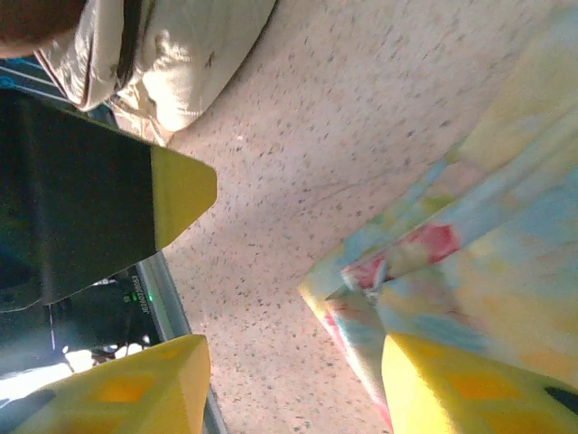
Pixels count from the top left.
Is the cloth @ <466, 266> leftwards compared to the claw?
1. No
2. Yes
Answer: 1
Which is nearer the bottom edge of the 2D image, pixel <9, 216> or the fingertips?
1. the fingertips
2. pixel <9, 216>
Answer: 1
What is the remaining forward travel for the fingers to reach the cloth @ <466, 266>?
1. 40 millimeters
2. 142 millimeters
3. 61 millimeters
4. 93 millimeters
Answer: 3
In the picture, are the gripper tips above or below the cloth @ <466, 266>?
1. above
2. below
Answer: 2
